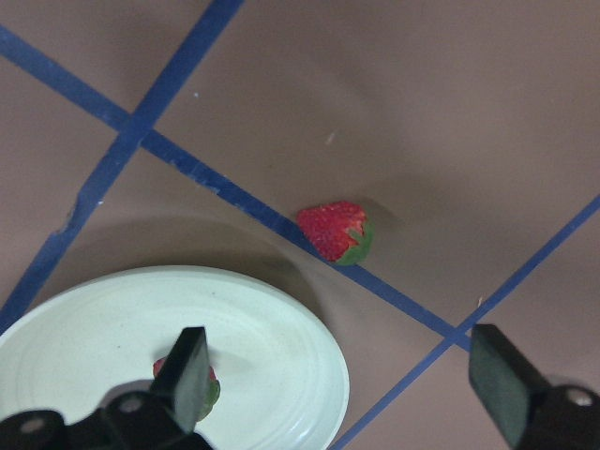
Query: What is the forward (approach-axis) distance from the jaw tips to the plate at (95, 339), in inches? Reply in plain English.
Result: To be level with the plate at (95, 339), the gripper must still advance 2.3 inches.
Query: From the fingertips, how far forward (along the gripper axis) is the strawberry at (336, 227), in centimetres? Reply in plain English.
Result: Along the tool axis, the strawberry at (336, 227) sits beyond the tool tip by 5.3 centimetres.
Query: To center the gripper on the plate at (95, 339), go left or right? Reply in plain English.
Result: The lateral correction needed for the plate at (95, 339) is to the left.
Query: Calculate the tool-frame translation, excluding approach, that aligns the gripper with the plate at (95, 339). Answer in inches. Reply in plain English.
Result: The in-plane displacement from the gripper axis to the plate at (95, 339) amounts to 4.9 inches left and 1.4 inches down.
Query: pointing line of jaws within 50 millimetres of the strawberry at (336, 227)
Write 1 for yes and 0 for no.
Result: 1
